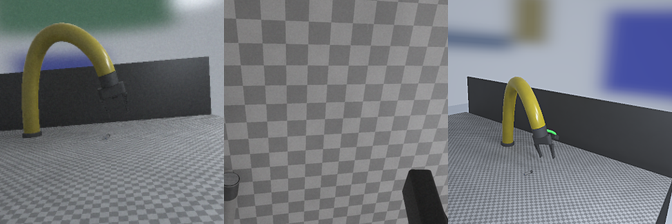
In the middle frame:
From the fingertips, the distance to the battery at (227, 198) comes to 114 millimetres.
